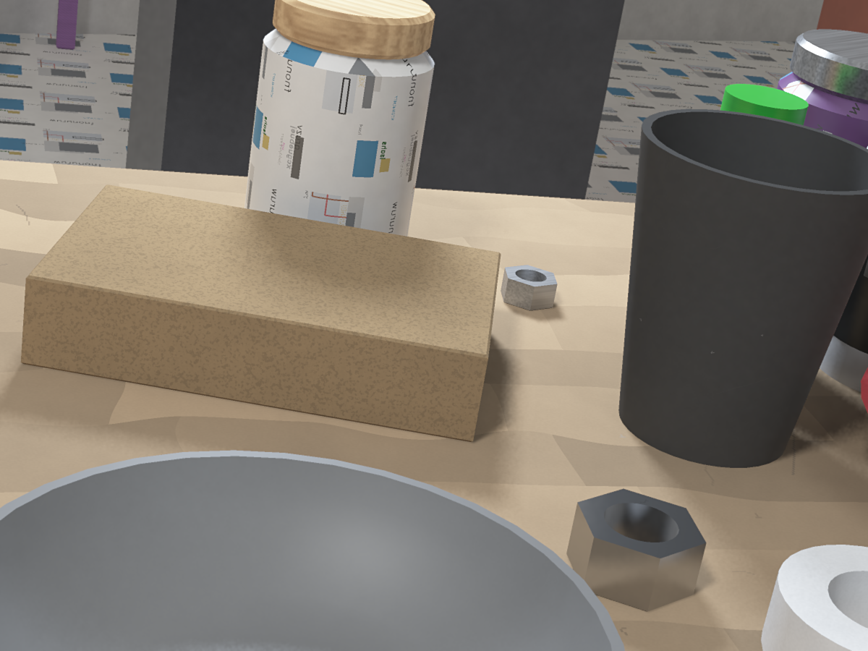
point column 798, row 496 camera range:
520 mm
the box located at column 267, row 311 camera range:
512 mm
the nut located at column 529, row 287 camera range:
625 mm
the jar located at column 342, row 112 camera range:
588 mm
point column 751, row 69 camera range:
4045 mm
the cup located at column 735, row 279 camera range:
498 mm
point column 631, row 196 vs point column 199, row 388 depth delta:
2436 mm
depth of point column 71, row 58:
3212 mm
